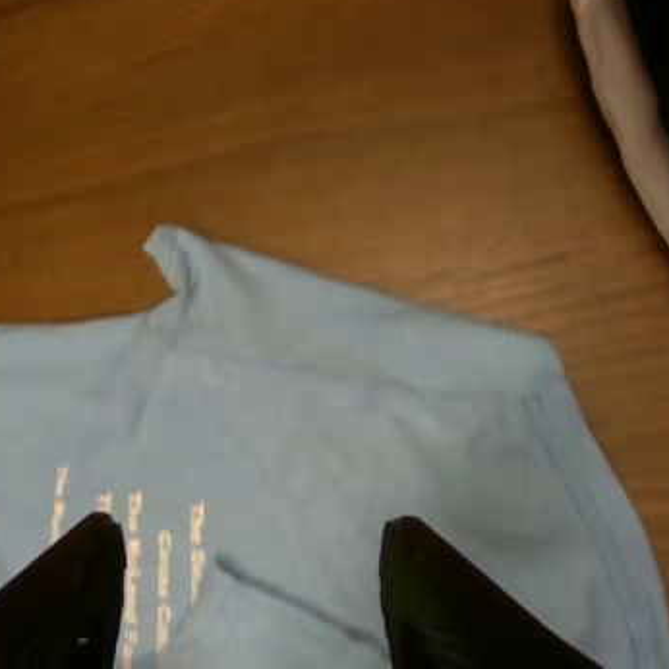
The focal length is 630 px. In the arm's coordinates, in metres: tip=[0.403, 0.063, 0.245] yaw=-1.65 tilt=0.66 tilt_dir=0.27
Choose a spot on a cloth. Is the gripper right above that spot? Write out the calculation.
Cloth: at (290, 408)
Spot straight below the gripper: (373, 470)
Error right in the picture ≈ -0.045 m
Error up in the picture ≈ 0.034 m
Picture right, in the arm's axes = (cos(yaw), sin(yaw)) = (cos(-1.65), sin(-1.65)) = (-0.079, -0.997)
Picture up, in the arm's axes = (-sin(yaw), cos(yaw)) = (0.997, -0.079)
Move = error right · picture right + error up · picture up = -0.045 · (-0.079, -0.997) + 0.034 · (0.997, -0.079) = (0.037, 0.042) m
New position = tip + move = (0.403, 0.063) + (0.037, 0.042) = (0.440, 0.105) m
Distance to move = √(0.037² + 0.042²) = 0.056 m
Lined up (within 0.02 m)? 0.056 ≥ 0.02, so no
